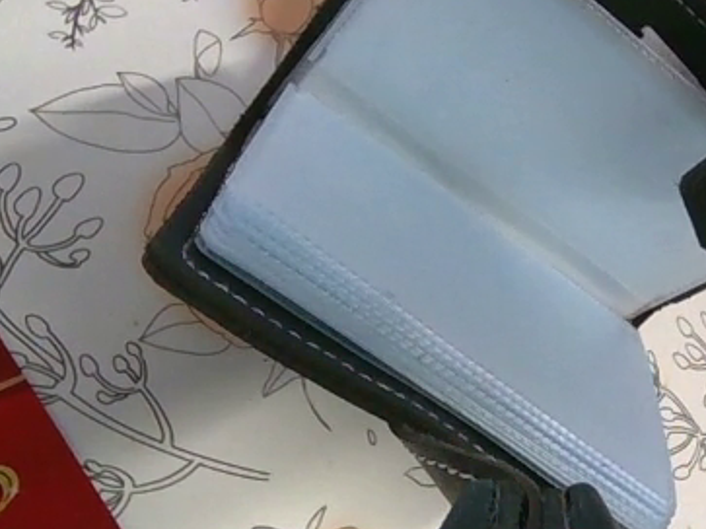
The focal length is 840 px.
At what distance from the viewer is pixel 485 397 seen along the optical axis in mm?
130

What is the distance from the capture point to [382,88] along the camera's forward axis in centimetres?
13.6

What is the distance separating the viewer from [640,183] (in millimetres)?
147

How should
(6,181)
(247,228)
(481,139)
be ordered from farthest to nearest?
(6,181)
(481,139)
(247,228)

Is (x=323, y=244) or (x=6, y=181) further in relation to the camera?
(x=6, y=181)

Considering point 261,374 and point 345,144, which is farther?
point 261,374

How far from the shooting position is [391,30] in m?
0.13

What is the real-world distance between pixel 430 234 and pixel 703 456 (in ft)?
0.38

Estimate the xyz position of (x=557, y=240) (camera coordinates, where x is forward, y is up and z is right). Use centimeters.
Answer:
(15.2, 0.4, 3.8)

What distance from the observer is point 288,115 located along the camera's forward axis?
131mm

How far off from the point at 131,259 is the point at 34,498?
4.4 centimetres

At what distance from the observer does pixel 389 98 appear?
0.14 meters

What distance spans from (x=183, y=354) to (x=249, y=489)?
28 millimetres

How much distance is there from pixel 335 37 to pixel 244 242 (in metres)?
0.04

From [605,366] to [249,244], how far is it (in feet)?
0.23

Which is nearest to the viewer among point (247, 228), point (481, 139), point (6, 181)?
point (247, 228)

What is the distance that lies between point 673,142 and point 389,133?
0.167ft

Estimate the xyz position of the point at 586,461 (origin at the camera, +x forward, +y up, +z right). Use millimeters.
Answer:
(135, -32, 38)

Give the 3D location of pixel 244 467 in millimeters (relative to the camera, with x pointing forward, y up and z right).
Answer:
(166, -38, -19)

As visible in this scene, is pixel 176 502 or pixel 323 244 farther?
pixel 176 502

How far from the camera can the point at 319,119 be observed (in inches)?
5.28

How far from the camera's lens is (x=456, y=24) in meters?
0.13

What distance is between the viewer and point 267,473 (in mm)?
167
